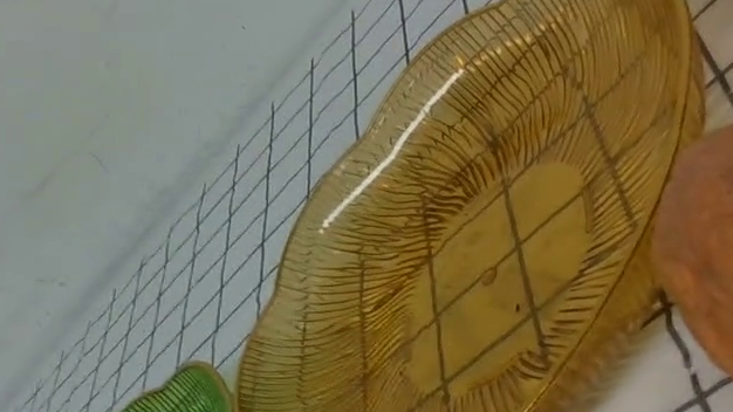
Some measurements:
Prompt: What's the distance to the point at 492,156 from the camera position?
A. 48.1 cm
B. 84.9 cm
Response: A

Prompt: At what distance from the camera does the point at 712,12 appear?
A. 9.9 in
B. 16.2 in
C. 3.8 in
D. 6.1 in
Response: B

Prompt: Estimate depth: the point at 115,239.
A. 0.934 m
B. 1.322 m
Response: A

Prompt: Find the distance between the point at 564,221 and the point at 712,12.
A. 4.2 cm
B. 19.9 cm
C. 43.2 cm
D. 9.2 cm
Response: D

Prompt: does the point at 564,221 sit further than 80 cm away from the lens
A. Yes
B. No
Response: B

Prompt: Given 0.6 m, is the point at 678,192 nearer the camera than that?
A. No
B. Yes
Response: B

